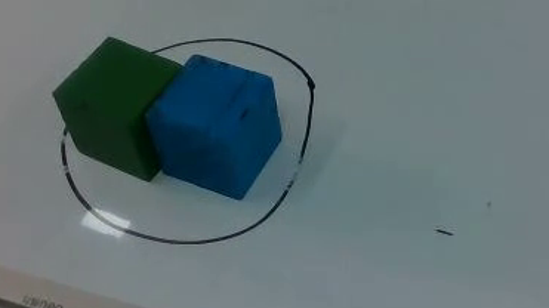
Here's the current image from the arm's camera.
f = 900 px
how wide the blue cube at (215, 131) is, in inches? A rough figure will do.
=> 3 in
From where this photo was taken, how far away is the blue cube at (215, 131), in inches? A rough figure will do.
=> 18 in
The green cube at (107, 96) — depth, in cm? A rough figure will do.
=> 48 cm
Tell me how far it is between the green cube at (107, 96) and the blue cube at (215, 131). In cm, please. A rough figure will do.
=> 7 cm
